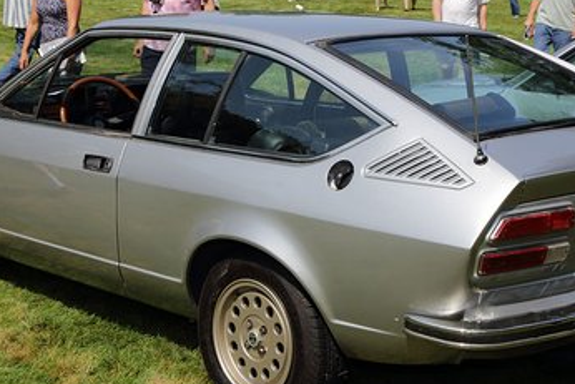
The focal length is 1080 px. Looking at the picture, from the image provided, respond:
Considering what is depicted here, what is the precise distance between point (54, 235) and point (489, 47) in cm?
212

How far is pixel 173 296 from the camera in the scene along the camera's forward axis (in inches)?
175

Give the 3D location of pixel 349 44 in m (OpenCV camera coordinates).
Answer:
(0.25, -0.59, 4.32)

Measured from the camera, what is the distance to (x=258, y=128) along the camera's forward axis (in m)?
4.19

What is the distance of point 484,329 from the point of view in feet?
11.4

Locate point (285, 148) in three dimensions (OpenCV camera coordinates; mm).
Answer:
(-9, -161, 4042)

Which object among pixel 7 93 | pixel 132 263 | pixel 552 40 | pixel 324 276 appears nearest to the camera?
pixel 324 276

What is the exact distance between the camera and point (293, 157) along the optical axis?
397cm

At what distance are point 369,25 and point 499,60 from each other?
1.89 feet

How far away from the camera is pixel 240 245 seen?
13.5 feet

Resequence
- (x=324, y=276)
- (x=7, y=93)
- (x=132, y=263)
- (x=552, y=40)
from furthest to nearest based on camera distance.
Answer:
1. (x=552, y=40)
2. (x=7, y=93)
3. (x=132, y=263)
4. (x=324, y=276)

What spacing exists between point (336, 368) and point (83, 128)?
1.69 m

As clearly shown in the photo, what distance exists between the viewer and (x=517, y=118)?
3.98m

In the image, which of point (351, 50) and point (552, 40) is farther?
point (552, 40)

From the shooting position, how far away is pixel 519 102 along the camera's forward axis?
417cm

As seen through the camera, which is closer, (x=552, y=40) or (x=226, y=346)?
(x=226, y=346)

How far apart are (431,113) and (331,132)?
39cm

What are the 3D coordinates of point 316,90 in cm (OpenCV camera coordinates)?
(11, -39, 418)

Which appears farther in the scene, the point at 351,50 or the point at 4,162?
the point at 4,162

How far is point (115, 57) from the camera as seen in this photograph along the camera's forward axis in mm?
5196

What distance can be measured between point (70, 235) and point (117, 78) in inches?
32.7

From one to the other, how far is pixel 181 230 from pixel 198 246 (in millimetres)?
101

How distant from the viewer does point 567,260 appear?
3670 millimetres
